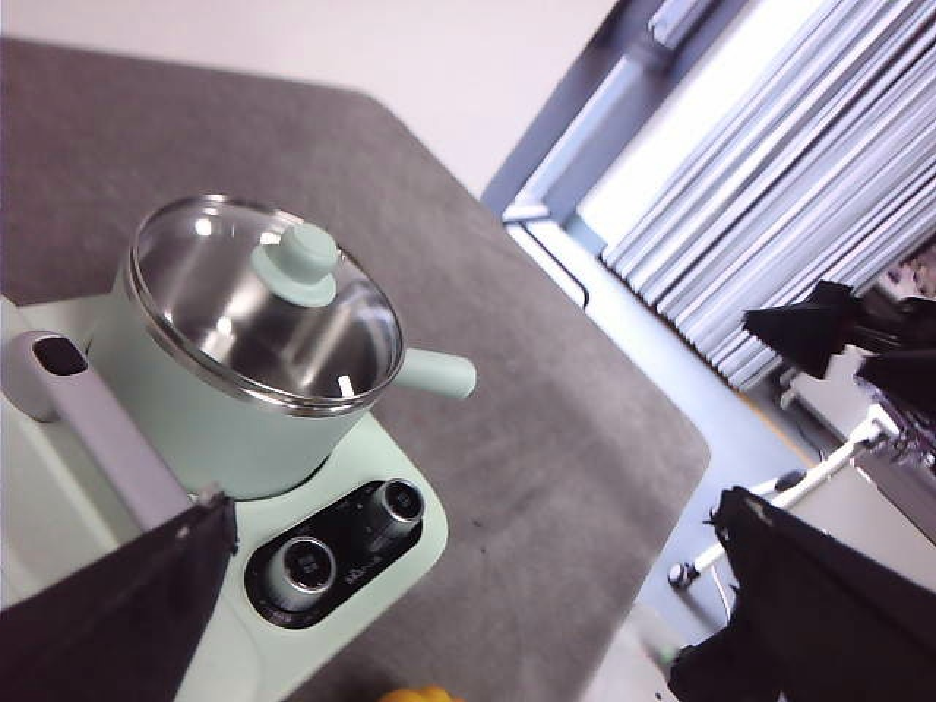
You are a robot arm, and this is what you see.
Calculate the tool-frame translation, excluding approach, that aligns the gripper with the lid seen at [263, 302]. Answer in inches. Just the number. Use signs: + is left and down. 4.5, 1.1
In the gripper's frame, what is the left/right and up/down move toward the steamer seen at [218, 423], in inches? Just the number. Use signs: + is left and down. 5.1, 3.1
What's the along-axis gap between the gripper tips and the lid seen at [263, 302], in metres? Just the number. 0.231
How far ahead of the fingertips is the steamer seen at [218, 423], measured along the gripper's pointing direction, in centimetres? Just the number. 19.2
